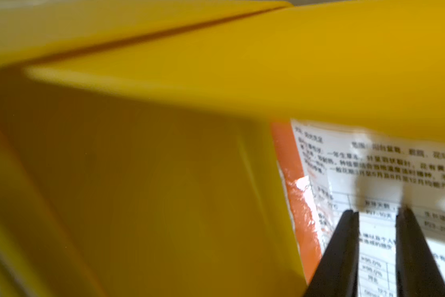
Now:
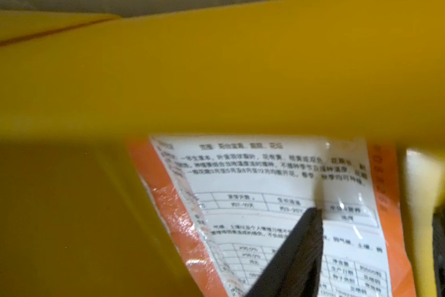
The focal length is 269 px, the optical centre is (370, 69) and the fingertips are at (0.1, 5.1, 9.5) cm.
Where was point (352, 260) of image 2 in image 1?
out of view
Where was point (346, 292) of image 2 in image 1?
out of view
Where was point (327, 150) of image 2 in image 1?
out of view
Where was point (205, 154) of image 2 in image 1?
[354, 152]
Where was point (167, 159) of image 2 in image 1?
[308, 151]
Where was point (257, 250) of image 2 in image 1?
[380, 266]
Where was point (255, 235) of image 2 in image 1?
[383, 248]
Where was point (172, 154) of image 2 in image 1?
[319, 147]
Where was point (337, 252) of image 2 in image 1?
out of view
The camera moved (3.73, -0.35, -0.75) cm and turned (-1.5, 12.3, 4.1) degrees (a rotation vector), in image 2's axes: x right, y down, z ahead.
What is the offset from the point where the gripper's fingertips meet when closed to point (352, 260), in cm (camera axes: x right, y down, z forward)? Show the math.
Same point in image 1: out of view, so can't triangulate
Estimated depth ≈ 10.9 cm
Right of the camera ≈ -0.7 cm
Down from the camera ≈ 7.2 cm
Offset = (right, down, depth) - fingertips = (-0.7, 7.2, 10.9) - (0.1, 5.1, 9.5) = (-0.8, 2.1, 1.4) cm
If I closed now, would that point be between the fingertips? no
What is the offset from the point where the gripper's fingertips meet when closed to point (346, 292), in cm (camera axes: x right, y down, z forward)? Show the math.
Same point in image 1: out of view, so can't triangulate
Estimated depth ≈ 11.7 cm
Right of the camera ≈ -1.1 cm
Down from the camera ≈ 9.0 cm
Offset = (right, down, depth) - fingertips = (-1.1, 9.0, 11.7) - (0.1, 5.1, 9.5) = (-1.2, 3.9, 2.2) cm
If I closed now, would that point be between the fingertips? no
